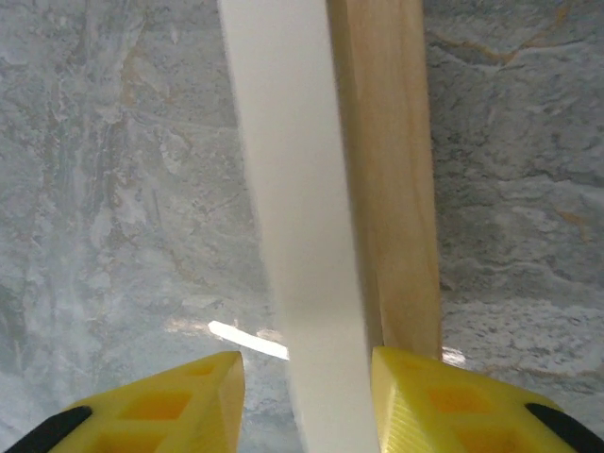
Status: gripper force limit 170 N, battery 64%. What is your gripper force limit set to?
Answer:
The gripper force limit is 170 N.
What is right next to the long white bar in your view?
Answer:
A strip of light wood.
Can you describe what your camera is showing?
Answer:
Two yellow gripper fingers reach in from the bottom edge around a long white bar, with a light wooden strip beside it, over a grey, stone-patterned surface with a bright reflection.
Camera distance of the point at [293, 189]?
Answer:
I'd estimate 9.4 cm.
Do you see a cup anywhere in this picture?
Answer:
No, there is no cup in view.
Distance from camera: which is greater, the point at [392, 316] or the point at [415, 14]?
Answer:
The point at [392, 316] is the farther one.
